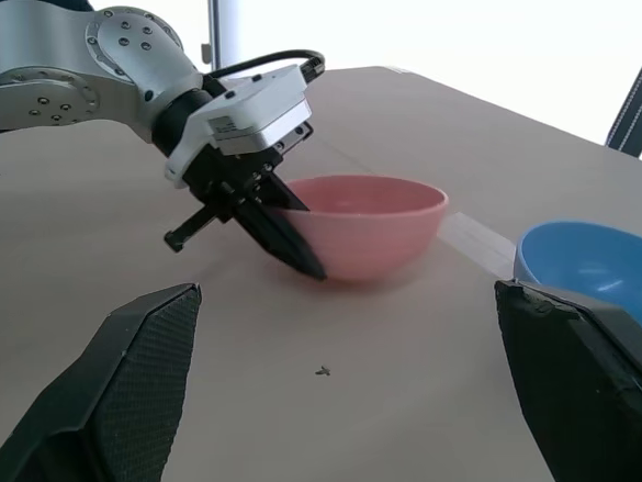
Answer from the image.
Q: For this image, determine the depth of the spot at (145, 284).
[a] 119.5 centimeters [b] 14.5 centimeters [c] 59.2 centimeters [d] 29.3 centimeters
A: d
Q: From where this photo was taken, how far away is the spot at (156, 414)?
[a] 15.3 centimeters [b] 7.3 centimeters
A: b
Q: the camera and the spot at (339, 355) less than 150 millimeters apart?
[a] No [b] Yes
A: a
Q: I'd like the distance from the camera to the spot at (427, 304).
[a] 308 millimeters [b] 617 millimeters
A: a
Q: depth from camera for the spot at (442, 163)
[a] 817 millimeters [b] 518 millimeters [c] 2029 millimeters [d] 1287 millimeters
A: b
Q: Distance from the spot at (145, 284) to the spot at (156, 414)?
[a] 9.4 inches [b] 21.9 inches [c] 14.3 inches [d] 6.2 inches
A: a
